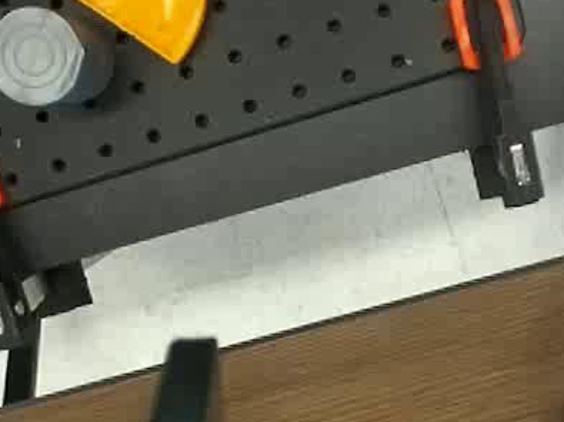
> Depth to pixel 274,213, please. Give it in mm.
1260mm
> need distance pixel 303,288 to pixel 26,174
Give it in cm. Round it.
75cm
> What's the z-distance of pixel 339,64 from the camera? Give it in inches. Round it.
21in
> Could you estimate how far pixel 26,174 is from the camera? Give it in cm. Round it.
54cm
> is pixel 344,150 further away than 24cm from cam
Yes
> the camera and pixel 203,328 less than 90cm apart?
No
